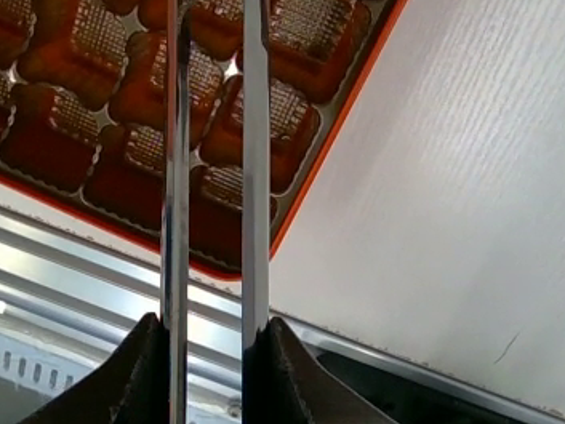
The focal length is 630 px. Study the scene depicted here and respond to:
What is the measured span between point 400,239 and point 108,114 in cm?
16.0

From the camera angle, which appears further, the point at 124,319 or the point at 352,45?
the point at 124,319

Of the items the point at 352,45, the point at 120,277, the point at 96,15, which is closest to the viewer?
the point at 352,45

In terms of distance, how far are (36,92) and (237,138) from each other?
97 millimetres

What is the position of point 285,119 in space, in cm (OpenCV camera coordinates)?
(0.1, -4.1, 28.6)

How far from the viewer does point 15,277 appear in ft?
1.22

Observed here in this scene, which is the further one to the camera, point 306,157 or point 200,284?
point 200,284

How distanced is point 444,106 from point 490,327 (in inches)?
5.03

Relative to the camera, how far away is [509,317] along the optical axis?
344 millimetres

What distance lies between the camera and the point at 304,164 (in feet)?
0.86

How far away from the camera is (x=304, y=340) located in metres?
0.37

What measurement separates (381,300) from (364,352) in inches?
1.55

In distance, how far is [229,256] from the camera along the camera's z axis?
0.29m

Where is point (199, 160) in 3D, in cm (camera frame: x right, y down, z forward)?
(-3.6, -2.2, 27.1)

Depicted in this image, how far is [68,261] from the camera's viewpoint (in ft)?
1.18

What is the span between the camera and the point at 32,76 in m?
0.26

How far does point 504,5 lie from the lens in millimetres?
276

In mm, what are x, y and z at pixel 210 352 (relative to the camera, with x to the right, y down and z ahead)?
(-44, 86, 377)

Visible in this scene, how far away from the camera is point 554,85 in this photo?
0.946 feet

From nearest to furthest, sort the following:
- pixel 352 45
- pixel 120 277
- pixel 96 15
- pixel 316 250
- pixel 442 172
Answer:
pixel 352 45, pixel 96 15, pixel 442 172, pixel 316 250, pixel 120 277

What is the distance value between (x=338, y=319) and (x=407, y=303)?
0.128 feet

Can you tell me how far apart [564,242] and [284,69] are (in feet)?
0.54

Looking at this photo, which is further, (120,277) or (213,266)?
(120,277)
